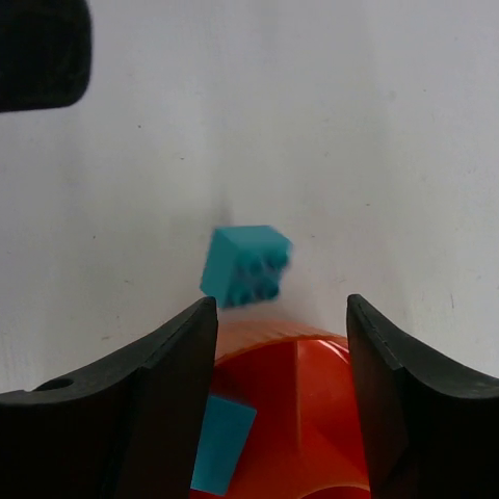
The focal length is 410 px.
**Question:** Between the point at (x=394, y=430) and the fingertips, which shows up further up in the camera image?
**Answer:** The fingertips.

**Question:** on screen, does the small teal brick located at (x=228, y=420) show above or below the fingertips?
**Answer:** Below.

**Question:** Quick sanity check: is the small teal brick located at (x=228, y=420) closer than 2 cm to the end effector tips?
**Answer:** No.

